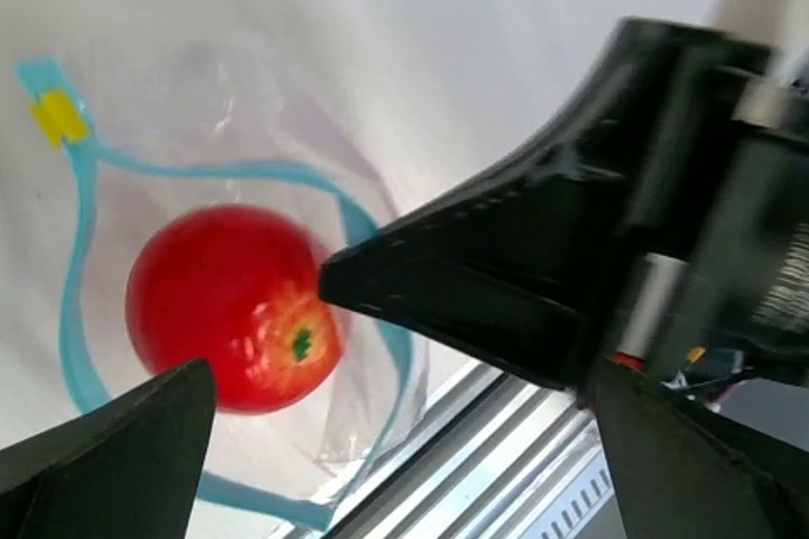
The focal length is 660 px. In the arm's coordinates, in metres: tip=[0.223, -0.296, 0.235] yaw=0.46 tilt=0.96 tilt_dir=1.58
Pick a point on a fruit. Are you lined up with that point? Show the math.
Fruit: pixel (233, 307)
Going straight down, the gripper lands at: (275, 339)
Error right in the image ≈ -0.014 m
Error up in the image ≈ 0.010 m
Image right, in the arm's axes = (cos(yaw), sin(yaw)) = (cos(0.46), sin(0.46)) = (0.896, 0.444)
Image up, in the arm's axes = (-sin(yaw), cos(yaw)) = (-0.444, 0.896)
Move = error right · image right + error up · image up = -0.014 · (0.896, 0.444) + 0.010 · (-0.444, 0.896) = (-0.017, 0.003) m
Target = tip + move = (0.223, -0.296) + (-0.017, 0.003) = (0.206, -0.293) m
Length of the move = √((-0.017)² + 0.003²) = 0.017 m
Lined up (within 0.02 m)? 0.017 < 0.02, so yes
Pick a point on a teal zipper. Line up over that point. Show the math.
Teal zipper: pixel (72, 302)
Going straight down, the gripper lands at: (275, 339)
Error right in the image ≈ -0.053 m
Error up in the image ≈ 0.006 m
Image right, in the arm's axes = (cos(yaw), sin(yaw)) = (cos(0.46), sin(0.46)) = (0.896, 0.444)
Image up, in the arm's axes = (-sin(yaw), cos(yaw)) = (-0.444, 0.896)
Move = error right · image right + error up · image up = -0.053 · (0.896, 0.444) + 0.006 · (-0.444, 0.896) = (-0.050, -0.018) m
Target = tip + move = (0.223, -0.296) + (-0.050, -0.018) = (0.173, -0.314) m
Length of the move = √((-0.050)² + (-0.018)²) = 0.053 m
Already lined up (within 0.02 m)? 0.053 ≥ 0.02, so no
